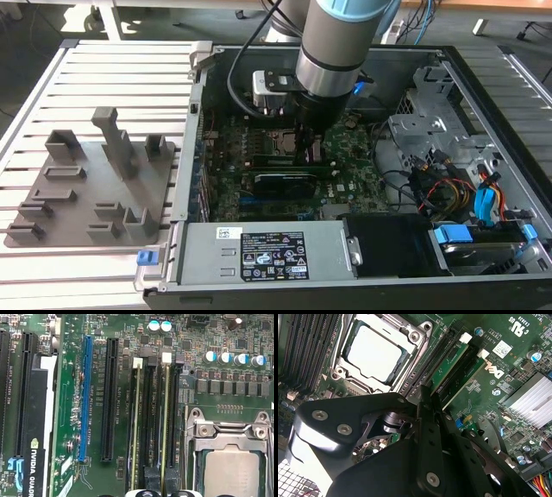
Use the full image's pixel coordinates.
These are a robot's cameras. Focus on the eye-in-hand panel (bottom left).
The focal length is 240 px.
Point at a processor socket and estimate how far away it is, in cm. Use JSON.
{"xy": [231, 468], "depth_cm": 18.2}
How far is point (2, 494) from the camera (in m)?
0.172
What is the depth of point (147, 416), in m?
0.182
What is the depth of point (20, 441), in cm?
17.0
